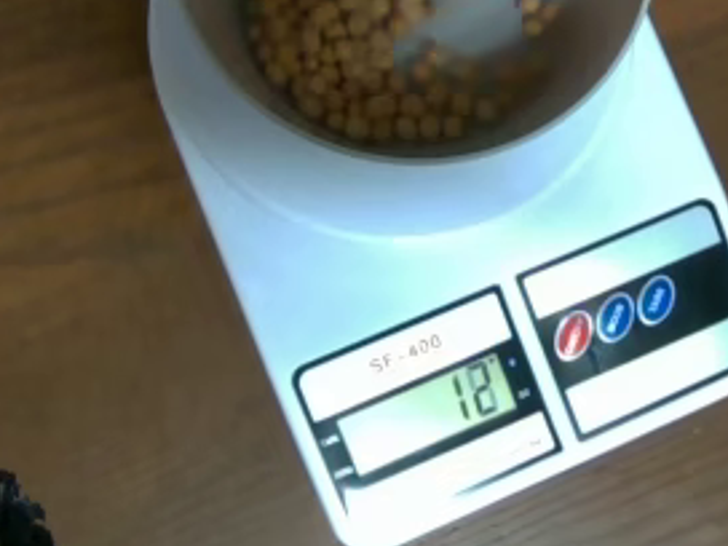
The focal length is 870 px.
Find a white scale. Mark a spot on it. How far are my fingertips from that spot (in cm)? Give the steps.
Where the fingertips would meet: pixel (435, 542), depth ≈ 9.5 cm
White scale: pixel (504, 298), depth ≈ 26.5 cm
Ahead = object depth - fingertip depth = 26.5 - 9.5 = 17.0 cm
Right of the fingertips ≈ 1.9 cm
Down from the fingertips ≈ -1.4 cm
Straight-line distance = √(ahead² + right² + down²) = √(17.0² + 1.9² + (-1.4)²) = 17.2 cm
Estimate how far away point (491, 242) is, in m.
0.264
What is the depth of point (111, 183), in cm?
27.7
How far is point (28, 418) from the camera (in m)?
0.266
